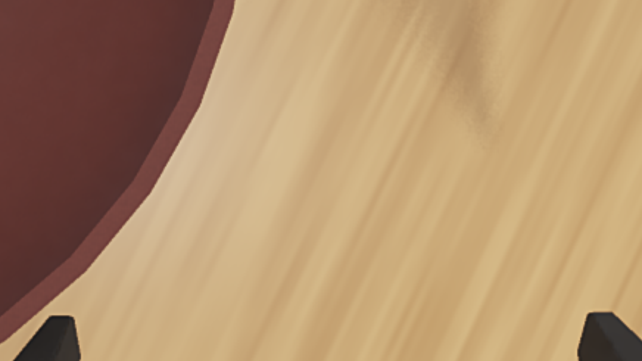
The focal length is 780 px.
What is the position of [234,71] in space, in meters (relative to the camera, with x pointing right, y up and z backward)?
(-0.018, 0.022, -0.158)

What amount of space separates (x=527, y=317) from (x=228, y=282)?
6.7cm

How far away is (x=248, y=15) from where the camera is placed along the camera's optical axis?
0.518 feet

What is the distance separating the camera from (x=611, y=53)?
0.18 m

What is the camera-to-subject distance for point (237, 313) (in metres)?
0.16

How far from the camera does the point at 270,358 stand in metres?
0.16

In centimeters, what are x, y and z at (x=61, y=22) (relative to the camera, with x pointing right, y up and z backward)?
(-4.7, 2.9, -14.0)

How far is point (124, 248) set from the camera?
0.15m

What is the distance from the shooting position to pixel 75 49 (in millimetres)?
137

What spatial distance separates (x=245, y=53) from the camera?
158mm

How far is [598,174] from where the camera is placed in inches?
6.97

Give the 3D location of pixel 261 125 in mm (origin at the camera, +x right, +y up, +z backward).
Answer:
(-12, 11, -160)

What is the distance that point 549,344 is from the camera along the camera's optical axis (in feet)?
0.58
